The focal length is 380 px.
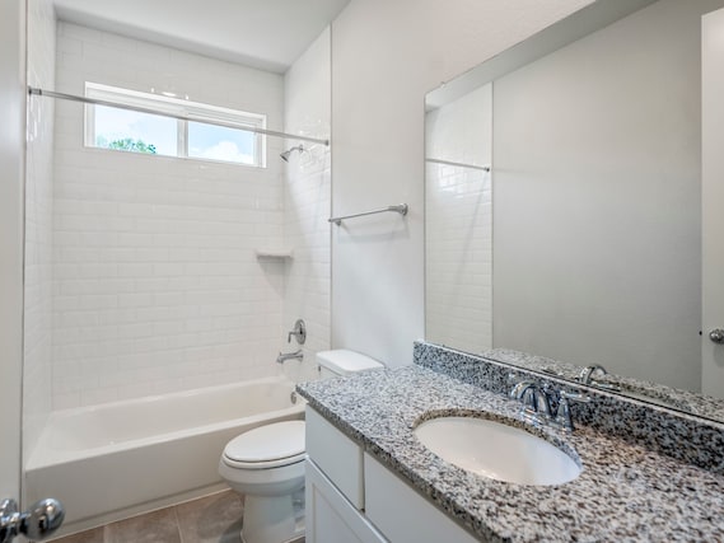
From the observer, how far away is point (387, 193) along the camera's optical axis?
188cm

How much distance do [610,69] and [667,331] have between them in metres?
0.70

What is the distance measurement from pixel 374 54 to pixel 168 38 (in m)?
1.53

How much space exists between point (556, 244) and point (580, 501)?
73 cm

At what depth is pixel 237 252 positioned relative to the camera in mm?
2886

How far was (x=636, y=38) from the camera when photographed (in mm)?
981

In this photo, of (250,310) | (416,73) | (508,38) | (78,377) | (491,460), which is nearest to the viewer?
(491,460)

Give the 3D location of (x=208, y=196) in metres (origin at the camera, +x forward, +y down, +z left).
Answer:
(2.76, -0.56, 1.15)

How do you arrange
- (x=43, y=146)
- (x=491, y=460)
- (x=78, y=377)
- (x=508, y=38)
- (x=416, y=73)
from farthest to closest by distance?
(x=78, y=377)
(x=43, y=146)
(x=416, y=73)
(x=508, y=38)
(x=491, y=460)

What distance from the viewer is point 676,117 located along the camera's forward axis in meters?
0.89

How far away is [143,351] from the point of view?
2.55m

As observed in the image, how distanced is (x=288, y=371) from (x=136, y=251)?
1391 millimetres

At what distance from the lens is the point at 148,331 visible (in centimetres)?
257

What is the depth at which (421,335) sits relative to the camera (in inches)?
65.2

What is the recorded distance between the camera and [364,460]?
3.18 feet

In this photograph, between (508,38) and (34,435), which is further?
(34,435)

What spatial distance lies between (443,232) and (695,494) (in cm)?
106

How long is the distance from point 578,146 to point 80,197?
2731 millimetres

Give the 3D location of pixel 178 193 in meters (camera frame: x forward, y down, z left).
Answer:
(2.66, -0.56, 1.32)

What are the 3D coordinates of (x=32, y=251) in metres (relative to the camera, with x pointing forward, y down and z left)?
(1.80, -0.10, 1.62)

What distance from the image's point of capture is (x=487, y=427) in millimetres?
1081

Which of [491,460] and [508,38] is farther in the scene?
[508,38]
